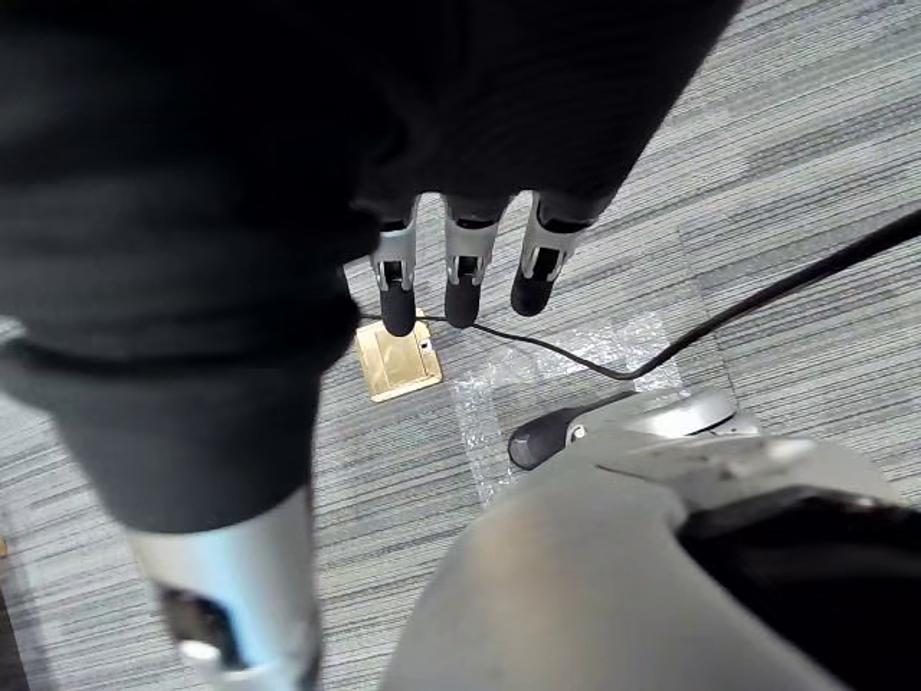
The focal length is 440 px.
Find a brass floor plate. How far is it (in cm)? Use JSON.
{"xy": [397, 366], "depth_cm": 65.9}
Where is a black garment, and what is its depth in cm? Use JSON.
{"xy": [190, 144], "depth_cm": 3.7}
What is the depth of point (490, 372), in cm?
63.4
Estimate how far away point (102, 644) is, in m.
0.723
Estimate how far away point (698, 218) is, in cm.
59.6
